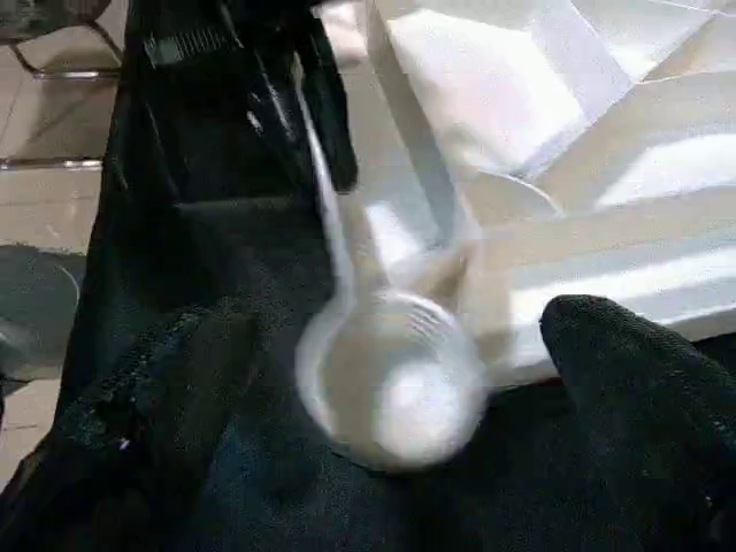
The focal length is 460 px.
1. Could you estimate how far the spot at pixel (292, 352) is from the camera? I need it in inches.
It's roughly 6.8 in from the lens.
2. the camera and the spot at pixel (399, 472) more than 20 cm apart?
No.
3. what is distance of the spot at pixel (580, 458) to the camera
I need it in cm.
The spot at pixel (580, 458) sits about 15.7 cm away.
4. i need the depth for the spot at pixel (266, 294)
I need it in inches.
Approximately 7.2 in.
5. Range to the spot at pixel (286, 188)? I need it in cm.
The camera is 21.3 cm from the spot at pixel (286, 188).
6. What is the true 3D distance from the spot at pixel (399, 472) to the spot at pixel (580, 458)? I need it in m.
Approximately 0.064 m.
